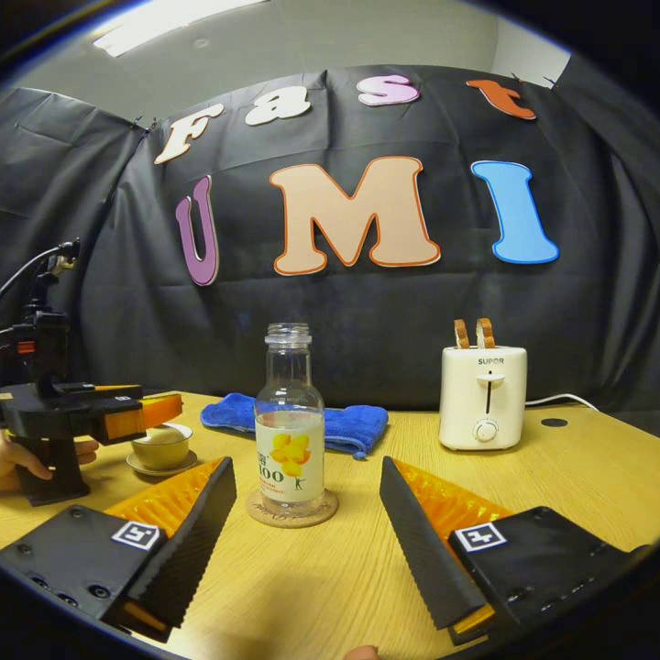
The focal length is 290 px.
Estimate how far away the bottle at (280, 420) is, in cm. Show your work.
Real span ≈ 6.2 cm
Opposite edges: (255, 420), (324, 420)
Span in pixels = 324 - 255 = 69 px
Depth = focal length × real span / span in pixels = 290 × 6.2 / 69 = 26.1 cm
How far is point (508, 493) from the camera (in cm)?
24.3
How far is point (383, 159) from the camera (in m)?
0.607
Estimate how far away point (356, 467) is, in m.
0.377
